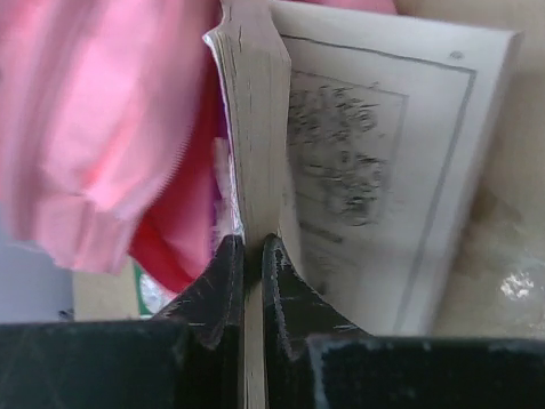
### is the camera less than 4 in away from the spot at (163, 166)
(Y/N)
N

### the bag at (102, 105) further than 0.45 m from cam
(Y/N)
N

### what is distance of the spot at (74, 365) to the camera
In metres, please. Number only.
0.03

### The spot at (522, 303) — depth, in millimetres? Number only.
237

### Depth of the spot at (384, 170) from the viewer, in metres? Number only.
0.19

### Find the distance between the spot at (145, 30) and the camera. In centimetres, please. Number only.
19

